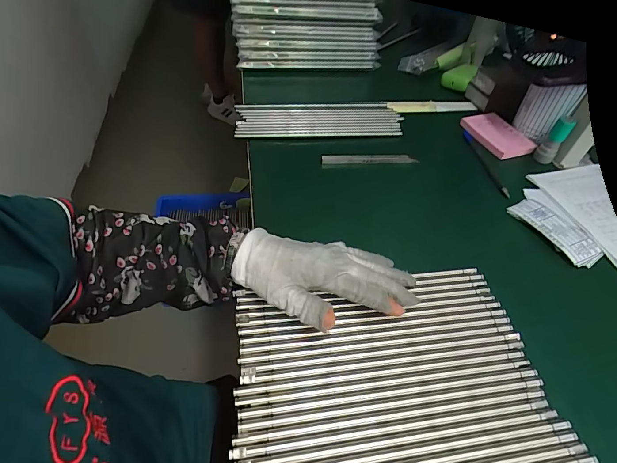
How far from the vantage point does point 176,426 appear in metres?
0.344

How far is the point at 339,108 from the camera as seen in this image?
1.793 feet

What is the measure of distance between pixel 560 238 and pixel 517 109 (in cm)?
24.6

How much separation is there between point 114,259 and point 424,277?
28.8 cm

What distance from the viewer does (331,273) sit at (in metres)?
0.292

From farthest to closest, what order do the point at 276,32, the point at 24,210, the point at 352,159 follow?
1. the point at 276,32
2. the point at 352,159
3. the point at 24,210

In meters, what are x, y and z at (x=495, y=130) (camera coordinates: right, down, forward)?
(0.287, -0.154, 0.531)

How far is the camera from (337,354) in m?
0.290

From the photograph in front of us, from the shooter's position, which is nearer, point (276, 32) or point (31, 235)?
point (31, 235)

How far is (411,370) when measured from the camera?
11.23 inches

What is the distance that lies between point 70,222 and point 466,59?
0.734 m

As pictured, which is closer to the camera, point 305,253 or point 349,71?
point 305,253

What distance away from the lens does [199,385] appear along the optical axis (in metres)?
0.439

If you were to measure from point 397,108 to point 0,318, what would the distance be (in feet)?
1.822

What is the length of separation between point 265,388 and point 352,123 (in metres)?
0.393

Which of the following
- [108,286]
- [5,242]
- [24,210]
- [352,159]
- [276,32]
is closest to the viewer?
[5,242]

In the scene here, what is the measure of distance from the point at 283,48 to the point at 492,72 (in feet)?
1.147

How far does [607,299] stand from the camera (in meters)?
0.354

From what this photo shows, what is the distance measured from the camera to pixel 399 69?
660 mm

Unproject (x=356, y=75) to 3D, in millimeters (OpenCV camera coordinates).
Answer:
(95, -305, 677)

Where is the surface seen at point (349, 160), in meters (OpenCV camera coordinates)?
(0.055, -0.096, 0.468)

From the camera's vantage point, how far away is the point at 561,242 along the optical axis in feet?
1.272

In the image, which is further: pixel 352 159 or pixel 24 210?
pixel 352 159
